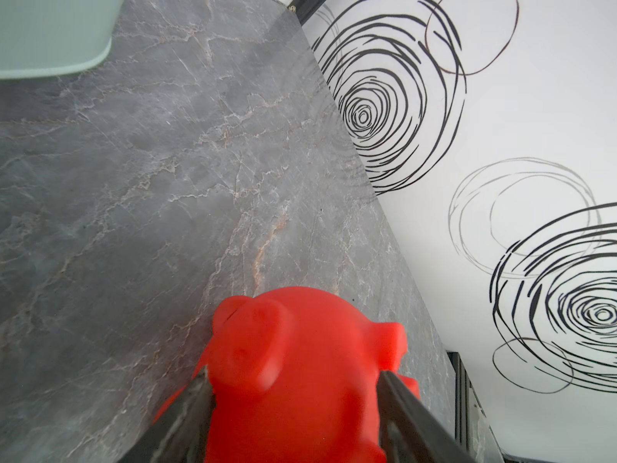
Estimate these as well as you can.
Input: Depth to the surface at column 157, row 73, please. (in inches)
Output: That's 7.4 in.
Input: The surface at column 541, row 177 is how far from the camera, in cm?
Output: I'd estimate 42.8 cm.
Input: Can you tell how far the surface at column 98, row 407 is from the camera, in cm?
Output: Somewhere near 11.1 cm.
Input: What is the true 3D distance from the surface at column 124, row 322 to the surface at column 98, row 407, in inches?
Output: I get 1.4 in.
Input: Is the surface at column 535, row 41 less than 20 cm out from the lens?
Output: nope
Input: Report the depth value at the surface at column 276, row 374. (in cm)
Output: Somewhere near 9.2 cm.
